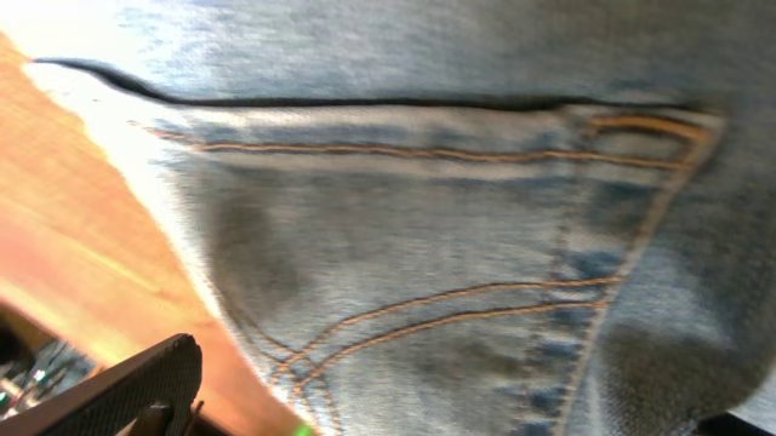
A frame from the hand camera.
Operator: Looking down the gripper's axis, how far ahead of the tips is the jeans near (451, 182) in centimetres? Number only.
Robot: 3.0
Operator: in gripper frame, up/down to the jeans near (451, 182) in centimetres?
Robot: 3.4 up
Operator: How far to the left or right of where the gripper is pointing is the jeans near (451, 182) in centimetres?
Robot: 1.8 right
